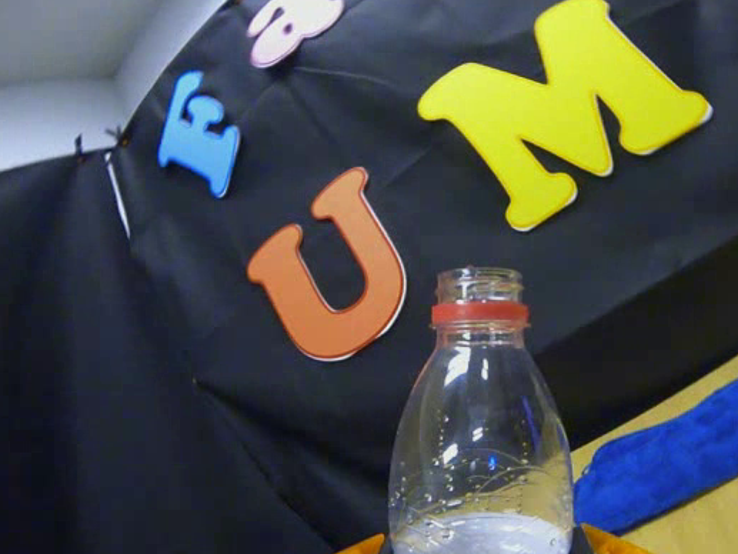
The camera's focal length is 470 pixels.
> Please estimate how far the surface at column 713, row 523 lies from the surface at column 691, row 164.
47.0 centimetres
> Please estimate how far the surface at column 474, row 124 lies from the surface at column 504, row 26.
18.8 centimetres
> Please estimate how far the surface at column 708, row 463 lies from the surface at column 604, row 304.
25.9 centimetres
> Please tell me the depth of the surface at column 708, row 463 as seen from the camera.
30.1 centimetres
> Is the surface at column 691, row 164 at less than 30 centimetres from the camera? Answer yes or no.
no
